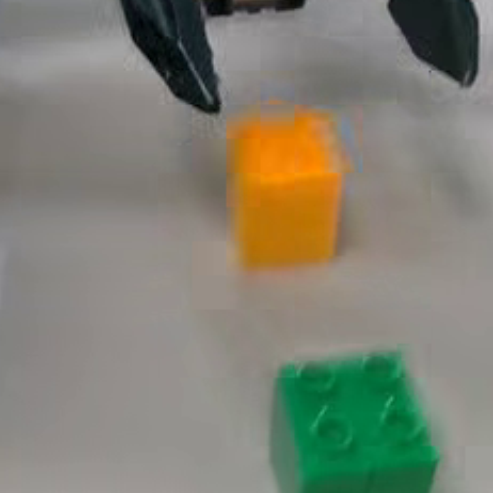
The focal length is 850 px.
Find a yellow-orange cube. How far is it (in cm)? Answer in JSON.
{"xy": [289, 167], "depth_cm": 24.5}
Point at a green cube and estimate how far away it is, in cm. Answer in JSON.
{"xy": [355, 457], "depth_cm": 17.8}
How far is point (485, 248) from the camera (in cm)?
26.5
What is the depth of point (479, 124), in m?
0.307
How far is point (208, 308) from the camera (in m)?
0.257
